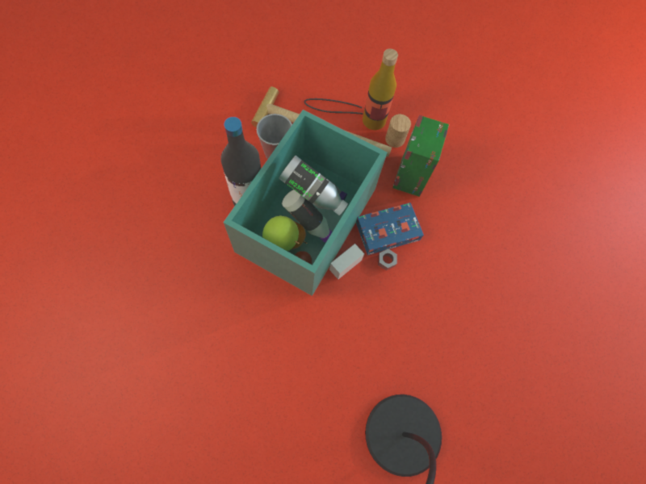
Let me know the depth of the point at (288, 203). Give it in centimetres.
roughly 99.2 centimeters
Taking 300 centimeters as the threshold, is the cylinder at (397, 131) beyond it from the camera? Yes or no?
no
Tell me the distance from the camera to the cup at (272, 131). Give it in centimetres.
roughly 113.3 centimeters
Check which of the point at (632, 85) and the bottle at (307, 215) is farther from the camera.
the point at (632, 85)
